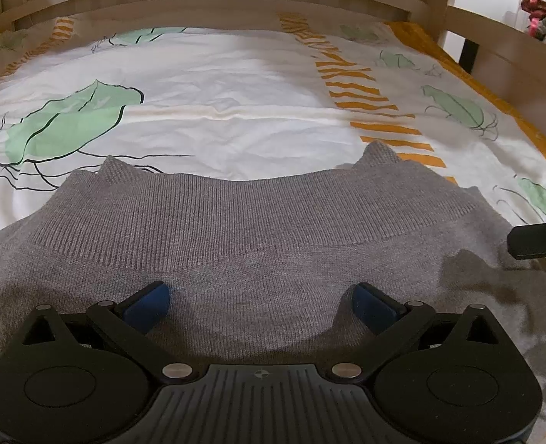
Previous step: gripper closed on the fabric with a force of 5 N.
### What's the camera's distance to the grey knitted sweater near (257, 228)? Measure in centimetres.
Approximately 14.9cm.

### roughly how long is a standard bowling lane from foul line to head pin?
It's about 18.3 metres, or 60 feet.

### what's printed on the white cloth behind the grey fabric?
green leaves and orange stripes

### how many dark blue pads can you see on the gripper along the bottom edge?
There are two dark blue pads.

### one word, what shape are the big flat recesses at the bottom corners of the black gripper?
round

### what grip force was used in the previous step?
5 N

